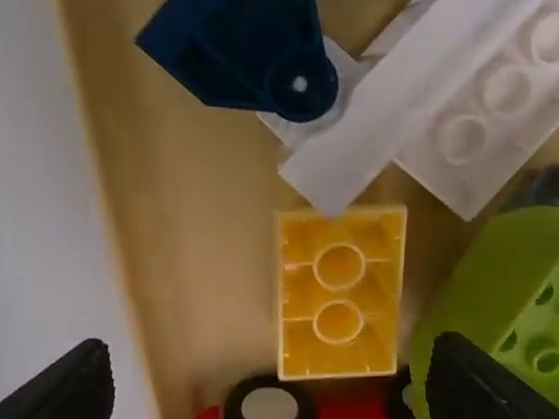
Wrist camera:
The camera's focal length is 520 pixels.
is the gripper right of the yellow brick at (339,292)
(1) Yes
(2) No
2
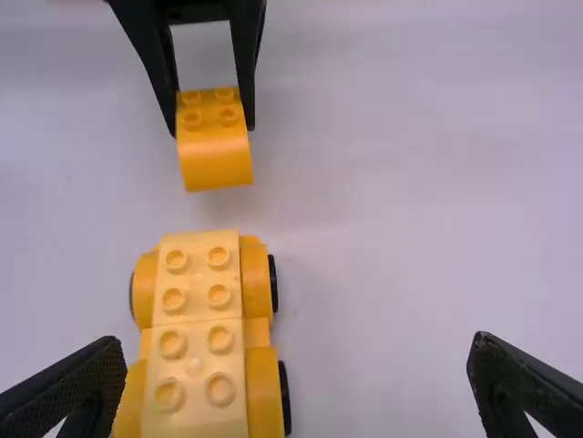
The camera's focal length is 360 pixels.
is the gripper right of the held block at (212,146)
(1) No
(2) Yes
2
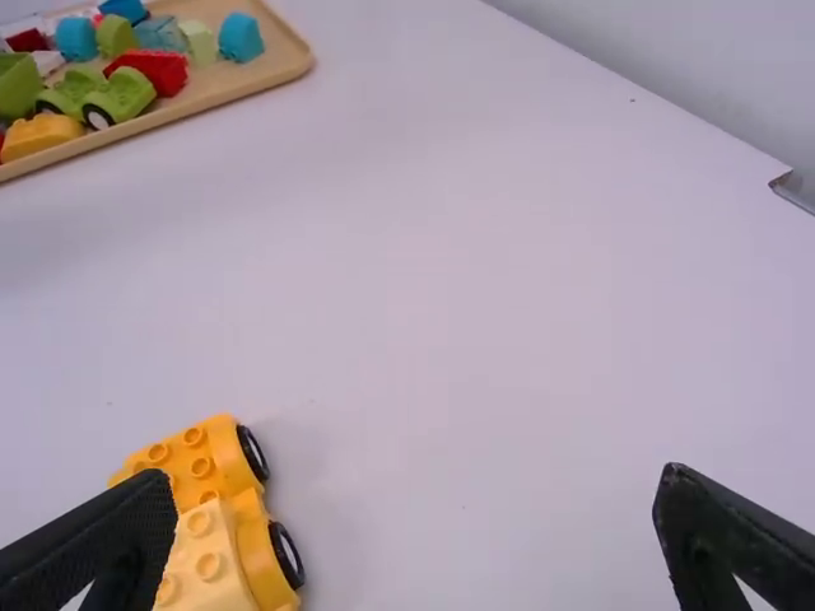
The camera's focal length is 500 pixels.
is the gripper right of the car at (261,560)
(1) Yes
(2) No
1
